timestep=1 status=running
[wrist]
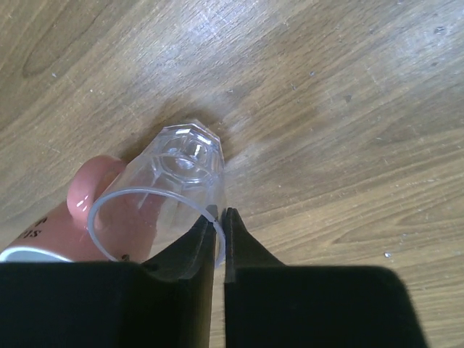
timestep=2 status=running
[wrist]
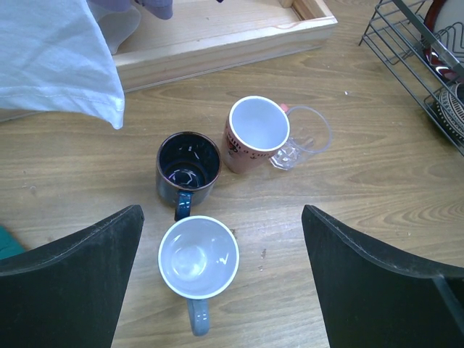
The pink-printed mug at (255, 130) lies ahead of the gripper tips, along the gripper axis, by 19.0 centimetres.
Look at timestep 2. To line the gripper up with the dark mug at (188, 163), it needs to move 4.7 centimetres left.
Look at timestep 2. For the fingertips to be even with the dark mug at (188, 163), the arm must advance 14.8 centimetres.
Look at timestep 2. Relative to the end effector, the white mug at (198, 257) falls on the left.
